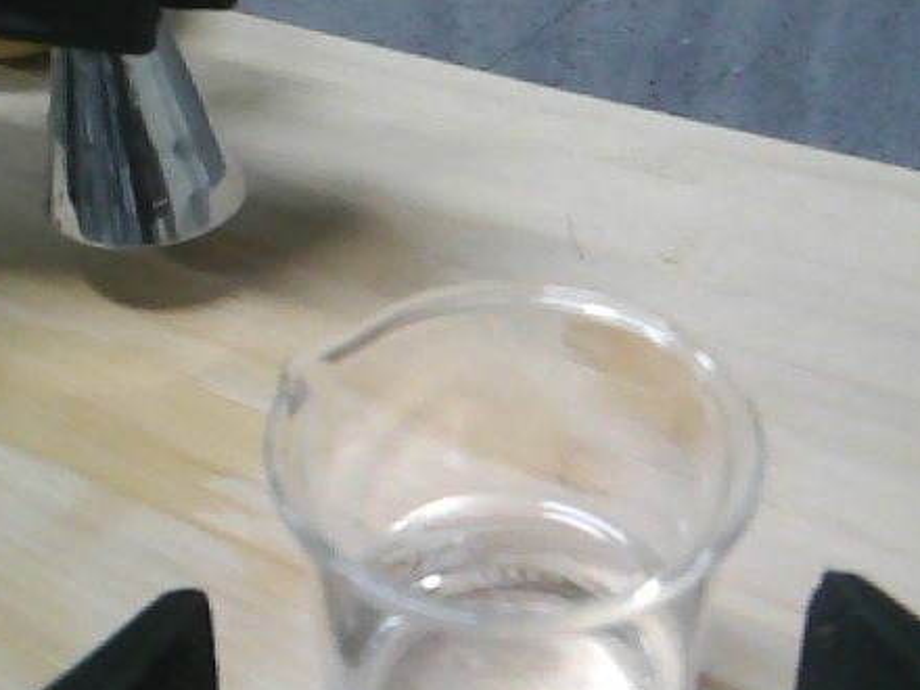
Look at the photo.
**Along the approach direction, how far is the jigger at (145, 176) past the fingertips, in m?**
approx. 0.110m

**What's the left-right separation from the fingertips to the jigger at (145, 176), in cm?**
left: 7.4cm

